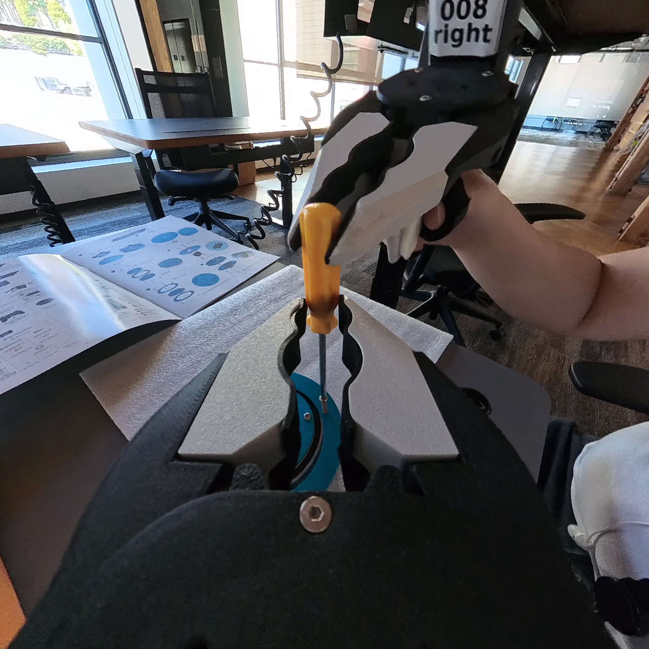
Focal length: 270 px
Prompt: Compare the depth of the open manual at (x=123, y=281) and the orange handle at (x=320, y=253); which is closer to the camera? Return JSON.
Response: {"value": "orange handle"}

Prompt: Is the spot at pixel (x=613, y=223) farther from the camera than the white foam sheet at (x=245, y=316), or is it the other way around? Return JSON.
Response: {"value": "spot at pixel (x=613, y=223)"}

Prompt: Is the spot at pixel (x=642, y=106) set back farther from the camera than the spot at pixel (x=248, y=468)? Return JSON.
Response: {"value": true}

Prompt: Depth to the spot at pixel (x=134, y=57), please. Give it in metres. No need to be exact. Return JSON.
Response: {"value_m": 2.3}

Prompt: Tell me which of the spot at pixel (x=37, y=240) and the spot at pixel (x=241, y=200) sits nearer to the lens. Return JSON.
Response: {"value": "spot at pixel (x=37, y=240)"}

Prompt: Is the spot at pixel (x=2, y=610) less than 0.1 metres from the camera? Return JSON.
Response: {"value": false}

